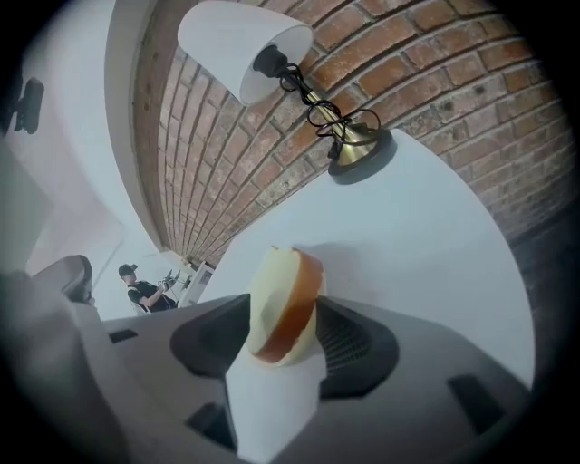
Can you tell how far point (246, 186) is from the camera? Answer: 432 millimeters
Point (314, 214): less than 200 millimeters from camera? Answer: Nope
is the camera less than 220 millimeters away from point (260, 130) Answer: Nope
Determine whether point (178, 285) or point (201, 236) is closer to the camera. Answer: Point (201, 236)
